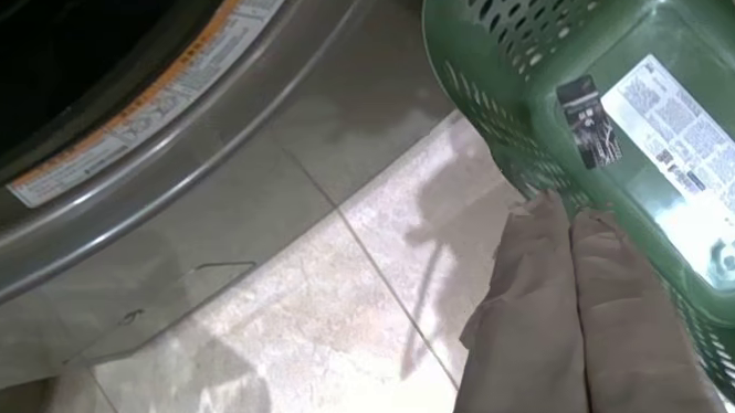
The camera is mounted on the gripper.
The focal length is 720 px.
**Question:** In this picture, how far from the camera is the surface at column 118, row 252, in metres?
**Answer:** Approximately 0.520 metres.

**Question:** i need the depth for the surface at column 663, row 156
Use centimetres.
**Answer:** Approximately 66.2 centimetres.

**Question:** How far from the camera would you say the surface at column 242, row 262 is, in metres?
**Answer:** Approximately 0.715 metres.

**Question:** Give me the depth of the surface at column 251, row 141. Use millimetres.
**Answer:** Approximately 491 millimetres.

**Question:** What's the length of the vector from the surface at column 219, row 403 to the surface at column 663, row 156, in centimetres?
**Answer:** Approximately 53.0 centimetres.

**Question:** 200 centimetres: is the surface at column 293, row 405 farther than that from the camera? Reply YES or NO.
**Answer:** NO.

